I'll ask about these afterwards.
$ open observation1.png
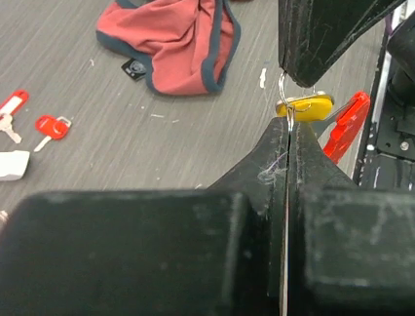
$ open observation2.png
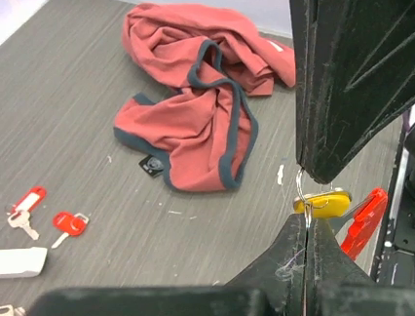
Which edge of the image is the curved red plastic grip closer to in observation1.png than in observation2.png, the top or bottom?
top

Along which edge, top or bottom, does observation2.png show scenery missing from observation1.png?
top

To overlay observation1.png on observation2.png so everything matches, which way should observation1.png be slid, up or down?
down

